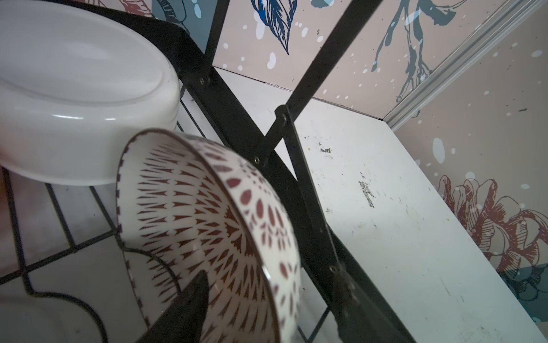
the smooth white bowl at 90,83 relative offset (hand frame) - Left: 96 millimeters, up: 79 millimeters, forward: 50 millimeters.
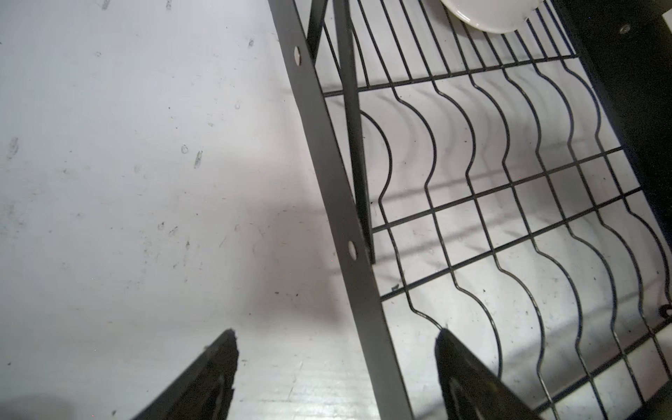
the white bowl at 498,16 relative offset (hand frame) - Right: 131 millimeters, up: 128 millimeters, forward: 163 millimeters.
